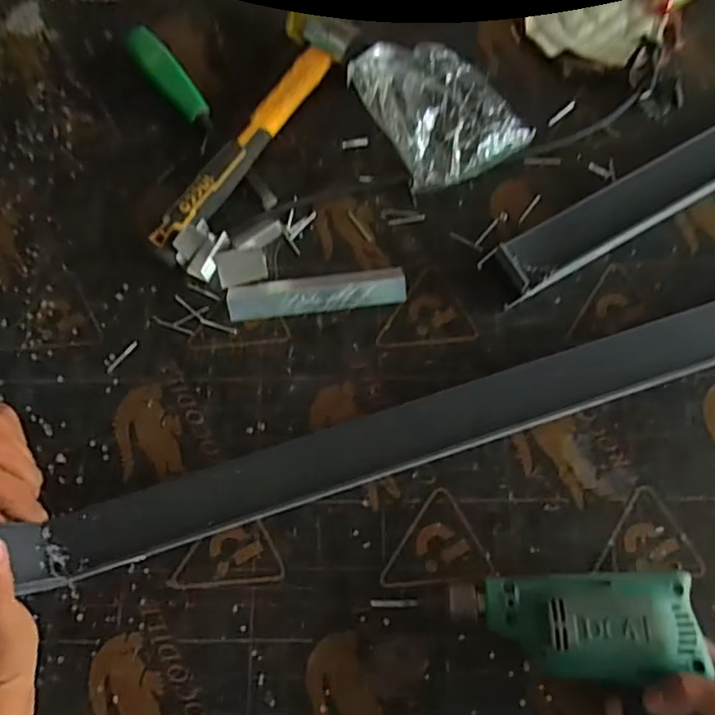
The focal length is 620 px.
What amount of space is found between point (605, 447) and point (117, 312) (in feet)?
1.450

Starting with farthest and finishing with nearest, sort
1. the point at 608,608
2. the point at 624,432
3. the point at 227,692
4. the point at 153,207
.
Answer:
the point at 153,207 → the point at 624,432 → the point at 227,692 → the point at 608,608

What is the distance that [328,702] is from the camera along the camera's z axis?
46.8cm

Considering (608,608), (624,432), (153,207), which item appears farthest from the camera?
(153,207)

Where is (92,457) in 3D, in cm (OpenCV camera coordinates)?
(-22.5, 8.5, 52.4)

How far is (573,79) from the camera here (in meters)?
0.619

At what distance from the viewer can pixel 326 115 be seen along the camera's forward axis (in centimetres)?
61.0

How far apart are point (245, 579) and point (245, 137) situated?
390mm

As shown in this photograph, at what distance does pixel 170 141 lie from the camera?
0.616 meters

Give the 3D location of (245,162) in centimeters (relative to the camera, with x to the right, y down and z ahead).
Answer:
(-10.5, -18.3, 58.1)

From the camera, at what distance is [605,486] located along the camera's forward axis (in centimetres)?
50.8

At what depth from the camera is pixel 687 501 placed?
1.657 ft

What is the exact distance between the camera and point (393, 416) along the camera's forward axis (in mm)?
517

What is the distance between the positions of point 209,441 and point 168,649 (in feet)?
0.536

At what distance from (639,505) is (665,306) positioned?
0.579ft

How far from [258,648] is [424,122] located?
1.545ft

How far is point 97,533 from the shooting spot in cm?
49.4

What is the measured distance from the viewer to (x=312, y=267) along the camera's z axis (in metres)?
0.575

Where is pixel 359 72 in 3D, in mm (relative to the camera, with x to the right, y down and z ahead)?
(2, -273, 592)

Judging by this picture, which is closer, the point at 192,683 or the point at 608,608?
the point at 608,608

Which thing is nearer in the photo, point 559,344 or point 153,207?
point 559,344

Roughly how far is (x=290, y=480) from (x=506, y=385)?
0.642 feet

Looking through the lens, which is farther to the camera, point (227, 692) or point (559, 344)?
point (559, 344)
